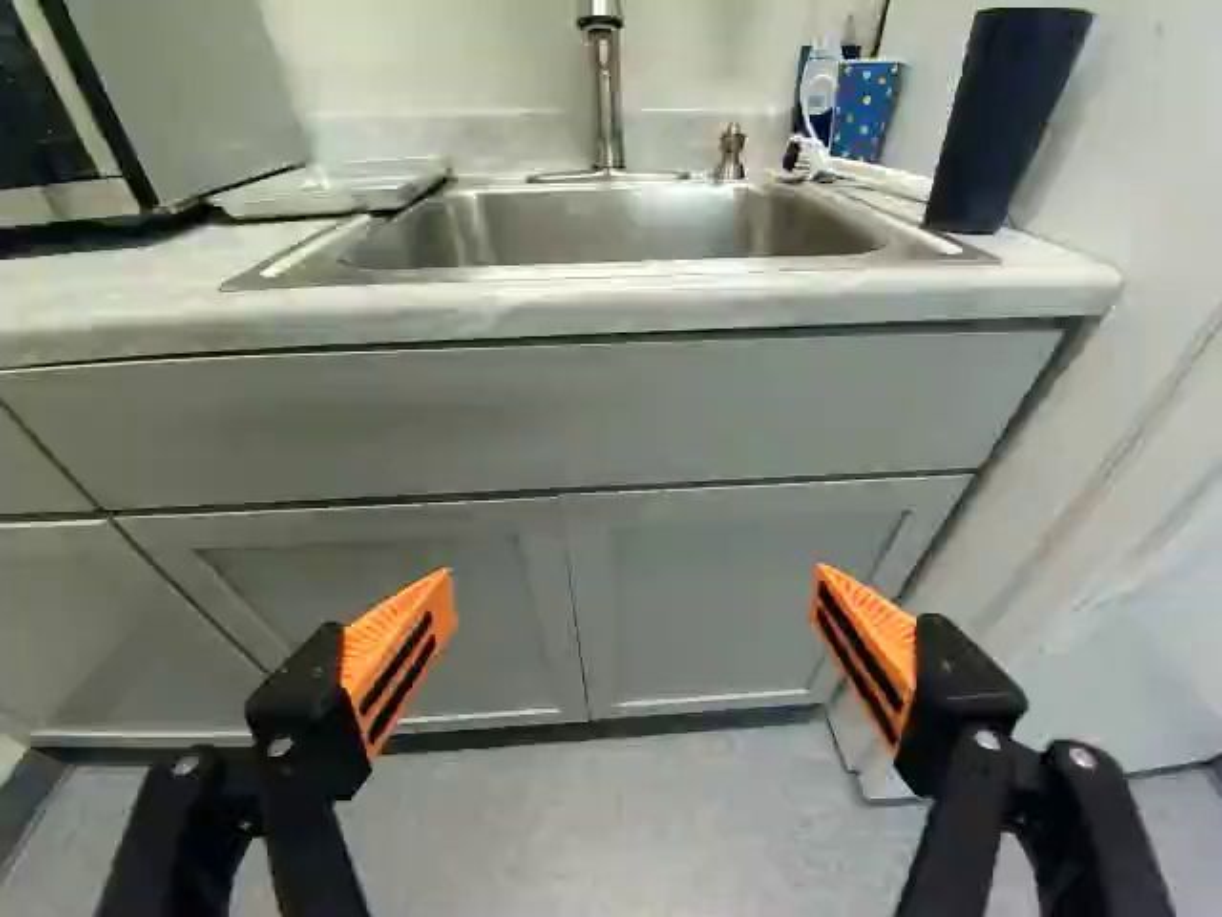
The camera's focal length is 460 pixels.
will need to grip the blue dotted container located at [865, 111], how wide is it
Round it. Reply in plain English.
The real-world width of the blue dotted container located at [865, 111] is close to 8 cm.
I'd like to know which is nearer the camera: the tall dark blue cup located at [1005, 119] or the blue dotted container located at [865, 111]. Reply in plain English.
Of the tall dark blue cup located at [1005, 119] and the blue dotted container located at [865, 111], the shallower in depth is the tall dark blue cup.
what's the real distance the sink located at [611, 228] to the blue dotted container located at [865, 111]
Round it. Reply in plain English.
The sink located at [611, 228] and the blue dotted container located at [865, 111] sit about 39 cm from each other.
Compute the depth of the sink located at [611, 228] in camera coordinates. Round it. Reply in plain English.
The camera sees the sink located at [611, 228] at a depth of 73 cm.
